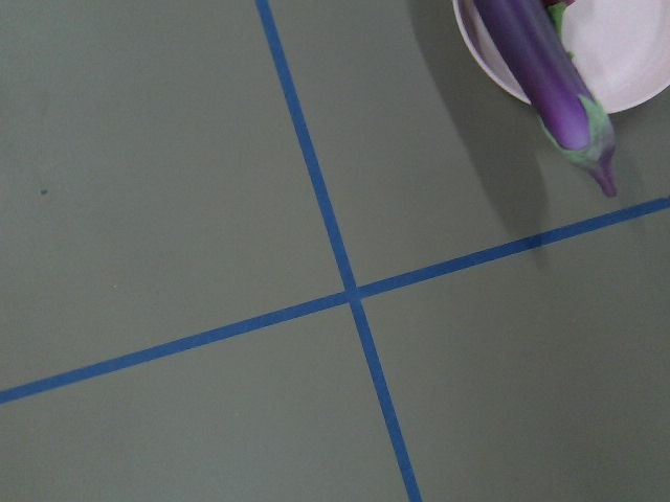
The depth of the surface at (544,282) is 40 centimeters.
Measured from the camera, the surface at (237,384) is 40 centimeters away.
The surface at (449,195) lies at a distance from the surface at (587,59) of about 16 centimeters.
The surface at (573,421) has a depth from the camera of 40 centimeters.
Seen from the camera, the surface at (383,339) lies at a depth of 40 centimeters.
The distance between the lens and the surface at (587,59) is 39 centimeters.
A straight line from the surface at (237,384) to the surface at (383,339) would be 13 centimeters long.
In the real scene, the surface at (313,56) and the surface at (573,421) are separated by 37 centimeters, point to point.
